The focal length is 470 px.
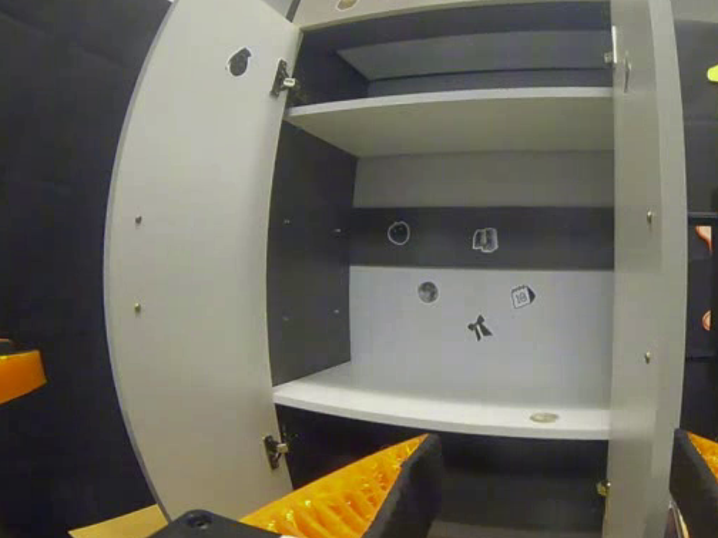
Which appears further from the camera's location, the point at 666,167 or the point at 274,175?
the point at 274,175

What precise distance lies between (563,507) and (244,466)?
0.431 m

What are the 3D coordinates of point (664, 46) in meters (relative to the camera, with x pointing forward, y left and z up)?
(0.184, -0.157, 0.146)

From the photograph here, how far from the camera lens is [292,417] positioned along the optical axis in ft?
2.133

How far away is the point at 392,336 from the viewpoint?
80.3cm

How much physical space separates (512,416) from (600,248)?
33.9 cm

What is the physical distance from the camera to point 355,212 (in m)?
0.838

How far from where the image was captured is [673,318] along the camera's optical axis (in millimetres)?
183

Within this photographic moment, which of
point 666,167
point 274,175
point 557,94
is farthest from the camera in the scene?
point 274,175

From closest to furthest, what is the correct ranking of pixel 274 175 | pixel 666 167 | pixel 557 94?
pixel 666 167 < pixel 557 94 < pixel 274 175

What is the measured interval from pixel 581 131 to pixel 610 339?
1.225 ft

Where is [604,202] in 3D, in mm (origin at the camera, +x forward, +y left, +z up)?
(633, -380, 120)

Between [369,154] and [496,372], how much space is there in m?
0.483

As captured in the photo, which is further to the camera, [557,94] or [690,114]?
[690,114]

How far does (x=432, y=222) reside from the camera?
0.769 m

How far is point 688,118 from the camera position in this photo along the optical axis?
0.726 m

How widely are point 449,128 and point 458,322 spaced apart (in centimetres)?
35.5

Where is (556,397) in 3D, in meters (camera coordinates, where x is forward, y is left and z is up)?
(0.580, -0.265, -0.213)

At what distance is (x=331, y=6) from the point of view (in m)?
0.602

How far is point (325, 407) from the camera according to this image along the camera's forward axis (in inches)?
22.70

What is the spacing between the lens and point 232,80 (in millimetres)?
532

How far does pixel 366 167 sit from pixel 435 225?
18.5cm

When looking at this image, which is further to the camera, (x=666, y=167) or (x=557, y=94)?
(x=557, y=94)
